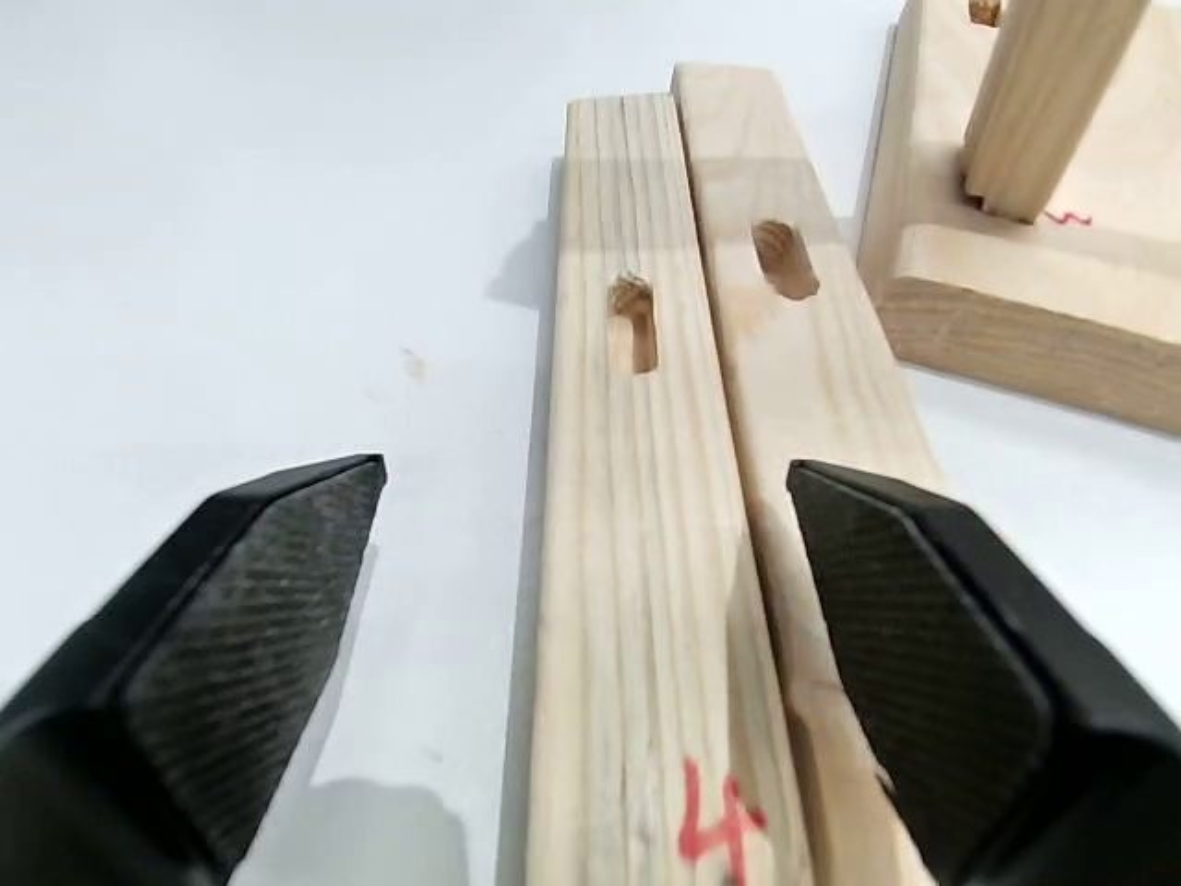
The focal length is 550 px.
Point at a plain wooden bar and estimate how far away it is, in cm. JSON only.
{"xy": [1060, 47], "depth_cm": 12.2}
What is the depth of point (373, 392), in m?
0.146
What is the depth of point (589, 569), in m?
0.096
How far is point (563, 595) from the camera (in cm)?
9.4
